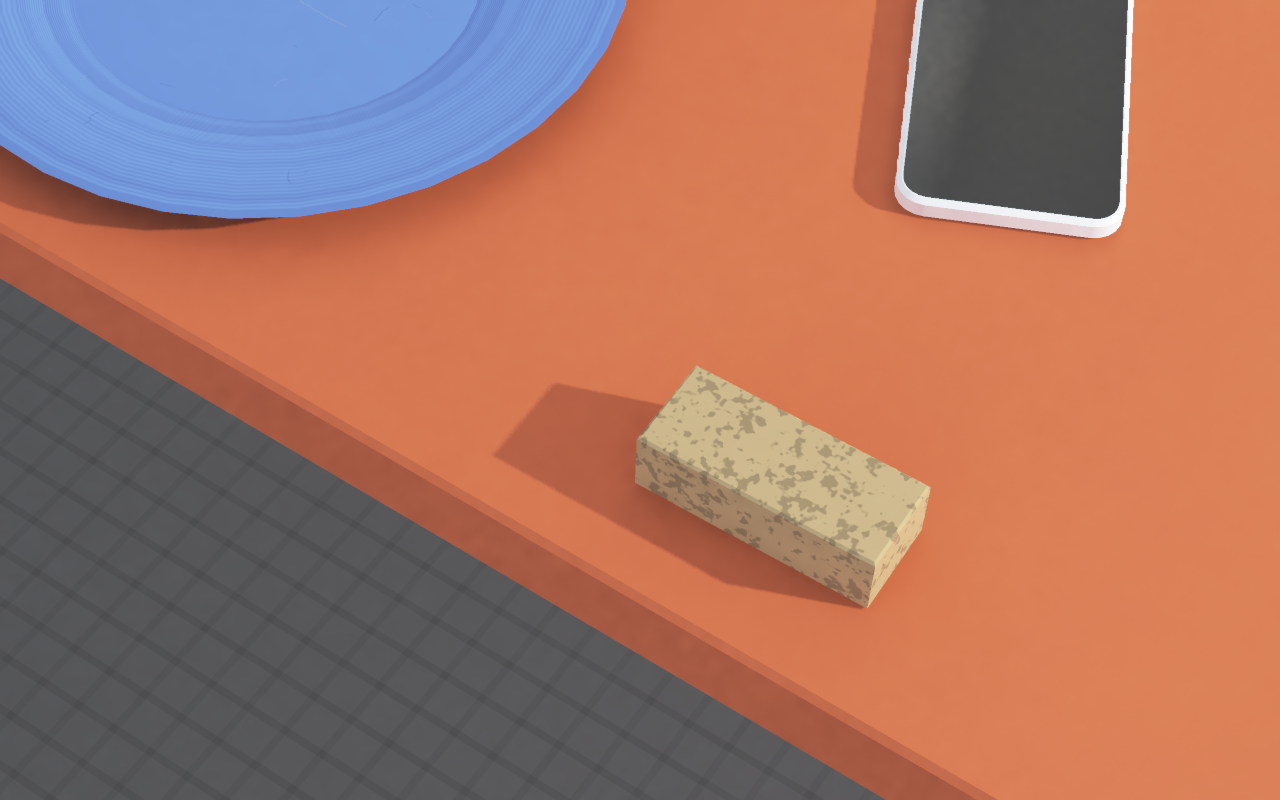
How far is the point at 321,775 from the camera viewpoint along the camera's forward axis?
64.40 inches

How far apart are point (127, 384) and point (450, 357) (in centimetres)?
118.6

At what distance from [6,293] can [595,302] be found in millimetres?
1271

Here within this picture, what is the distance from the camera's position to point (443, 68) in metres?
0.76

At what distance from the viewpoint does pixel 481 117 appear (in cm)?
73.4

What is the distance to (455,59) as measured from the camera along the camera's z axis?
0.76 m

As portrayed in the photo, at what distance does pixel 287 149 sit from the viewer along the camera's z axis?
0.73 metres

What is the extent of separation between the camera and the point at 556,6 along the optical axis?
765 millimetres

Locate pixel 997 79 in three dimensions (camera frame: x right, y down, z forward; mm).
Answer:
(113, -101, 756)

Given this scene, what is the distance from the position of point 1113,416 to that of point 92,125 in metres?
0.32

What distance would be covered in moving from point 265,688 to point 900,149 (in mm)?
1036

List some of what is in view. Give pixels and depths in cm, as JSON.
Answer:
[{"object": "box", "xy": [781, 485], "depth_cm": 64.3}]

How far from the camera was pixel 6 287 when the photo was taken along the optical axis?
1.89m

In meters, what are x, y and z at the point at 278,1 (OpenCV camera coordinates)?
(-0.117, -0.129, 0.774)

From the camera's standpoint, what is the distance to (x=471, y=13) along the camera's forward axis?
773 mm

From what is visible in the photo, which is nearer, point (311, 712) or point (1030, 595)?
point (1030, 595)

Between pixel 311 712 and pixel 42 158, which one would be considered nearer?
pixel 42 158

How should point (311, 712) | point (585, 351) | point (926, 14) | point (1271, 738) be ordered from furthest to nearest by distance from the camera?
1. point (311, 712)
2. point (926, 14)
3. point (585, 351)
4. point (1271, 738)
